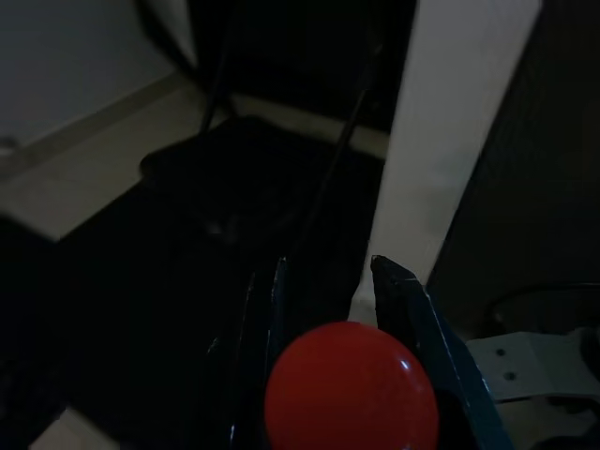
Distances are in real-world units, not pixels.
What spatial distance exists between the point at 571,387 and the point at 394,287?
0.757 feet

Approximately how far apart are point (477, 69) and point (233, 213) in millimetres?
526

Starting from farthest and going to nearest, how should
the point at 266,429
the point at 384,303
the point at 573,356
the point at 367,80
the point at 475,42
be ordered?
the point at 367,80, the point at 475,42, the point at 573,356, the point at 384,303, the point at 266,429

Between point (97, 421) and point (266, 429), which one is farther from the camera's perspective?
point (97, 421)

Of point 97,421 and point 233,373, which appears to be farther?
point 97,421

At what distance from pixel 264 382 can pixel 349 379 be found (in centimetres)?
1.7

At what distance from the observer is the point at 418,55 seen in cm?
58.3

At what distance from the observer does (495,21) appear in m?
0.507

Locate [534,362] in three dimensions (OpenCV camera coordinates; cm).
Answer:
(15.7, 9.0, 25.2)

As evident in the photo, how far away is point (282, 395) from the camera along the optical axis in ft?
0.203

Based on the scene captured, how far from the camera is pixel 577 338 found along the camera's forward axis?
0.253m

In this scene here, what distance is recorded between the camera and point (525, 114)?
58.8 cm

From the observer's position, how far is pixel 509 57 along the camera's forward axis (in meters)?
0.535

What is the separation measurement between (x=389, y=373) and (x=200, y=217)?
31.17 inches

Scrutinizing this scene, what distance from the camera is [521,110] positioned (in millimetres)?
587

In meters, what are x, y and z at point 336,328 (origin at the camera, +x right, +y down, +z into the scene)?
(0.007, 0.018, 0.068)

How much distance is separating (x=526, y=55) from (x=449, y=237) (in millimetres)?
367

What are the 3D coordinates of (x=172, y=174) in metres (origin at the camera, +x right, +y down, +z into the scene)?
(-0.299, -0.125, 0.904)

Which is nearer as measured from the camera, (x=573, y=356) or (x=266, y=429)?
(x=266, y=429)

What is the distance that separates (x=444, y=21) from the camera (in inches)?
21.09

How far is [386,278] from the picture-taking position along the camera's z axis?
90 mm

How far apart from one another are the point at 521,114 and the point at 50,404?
115.3 cm

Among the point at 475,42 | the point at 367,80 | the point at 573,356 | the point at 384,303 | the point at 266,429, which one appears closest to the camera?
the point at 266,429
